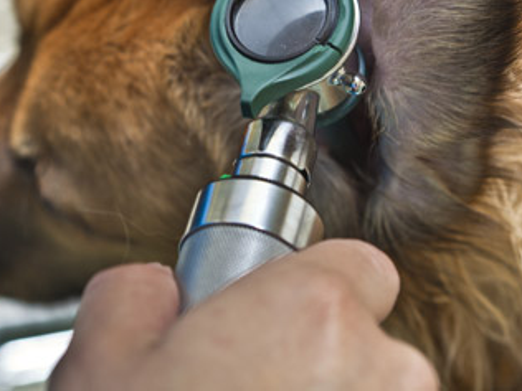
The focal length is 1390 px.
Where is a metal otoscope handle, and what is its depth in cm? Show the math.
Pixel: (253, 203)
Edges: (187, 309), (317, 94)
Size in the image = √((317 − 187)² + (309 − 94)²) = 251 px
Actual size ≈ 5.6 cm
Distance from the camera = focal length × actual size ÷ size in the image = 1390 × 5.6 ÷ 251 = 31.0 cm
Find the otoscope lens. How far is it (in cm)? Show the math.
Pixel: (279, 18)
Edges: (235, 35), (327, 2)
Size in the image = √((327 − 235)² + (35 − 2)²) = 98 px
Actual size ≈ 2.3 cm
Distance from the camera = focal length × actual size ÷ size in the image = 1390 × 2.3 ÷ 98 = 32.6 cm
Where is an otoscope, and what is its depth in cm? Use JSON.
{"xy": [281, 108], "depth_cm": 32.9}
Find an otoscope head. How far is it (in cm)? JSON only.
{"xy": [289, 32], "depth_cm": 32.3}
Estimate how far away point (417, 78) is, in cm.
34.9
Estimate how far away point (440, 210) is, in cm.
37.9
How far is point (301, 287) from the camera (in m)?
0.290
